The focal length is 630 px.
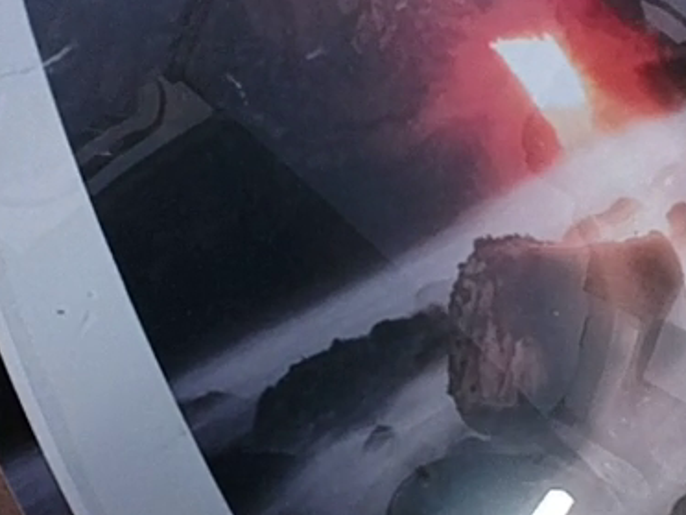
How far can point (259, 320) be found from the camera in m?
0.11

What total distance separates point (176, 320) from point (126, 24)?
64 mm

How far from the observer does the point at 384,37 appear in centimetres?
13.9

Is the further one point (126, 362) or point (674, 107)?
point (674, 107)

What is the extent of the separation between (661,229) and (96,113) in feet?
0.45

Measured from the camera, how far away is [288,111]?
12.7 cm

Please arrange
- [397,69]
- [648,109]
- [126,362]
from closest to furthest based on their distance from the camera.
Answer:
1. [126,362]
2. [397,69]
3. [648,109]

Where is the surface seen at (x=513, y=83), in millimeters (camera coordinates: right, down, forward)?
(41, -43, 147)

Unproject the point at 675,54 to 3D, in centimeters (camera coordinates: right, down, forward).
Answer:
(10.4, -6.6, 17.3)

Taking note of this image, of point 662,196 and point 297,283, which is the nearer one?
point 297,283

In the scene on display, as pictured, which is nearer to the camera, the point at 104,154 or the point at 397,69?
the point at 104,154

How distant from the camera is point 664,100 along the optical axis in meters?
0.16

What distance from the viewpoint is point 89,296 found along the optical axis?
10.6 cm

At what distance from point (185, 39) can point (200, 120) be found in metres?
0.02

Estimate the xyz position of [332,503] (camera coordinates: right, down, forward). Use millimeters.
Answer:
(-2, 45, 109)

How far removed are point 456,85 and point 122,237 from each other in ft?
0.27

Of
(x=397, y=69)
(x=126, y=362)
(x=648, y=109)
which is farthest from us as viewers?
(x=648, y=109)

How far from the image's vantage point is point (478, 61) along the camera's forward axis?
0.14 metres

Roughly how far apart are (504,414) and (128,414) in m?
0.07

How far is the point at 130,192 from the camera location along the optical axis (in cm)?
11.3

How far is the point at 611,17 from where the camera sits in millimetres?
167

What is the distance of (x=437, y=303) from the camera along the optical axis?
125mm

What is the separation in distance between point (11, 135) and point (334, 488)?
0.09 meters
